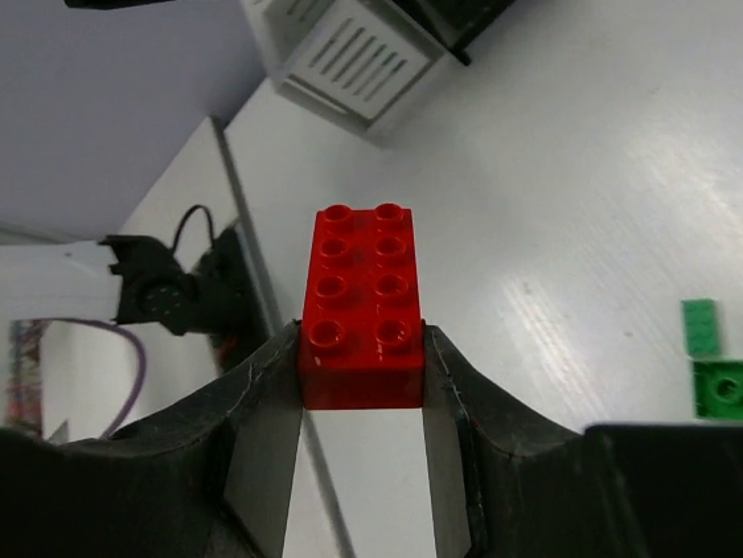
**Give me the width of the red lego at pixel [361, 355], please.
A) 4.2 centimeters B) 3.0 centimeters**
B) 3.0 centimeters

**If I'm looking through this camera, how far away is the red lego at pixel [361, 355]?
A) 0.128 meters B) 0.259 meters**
A) 0.128 meters

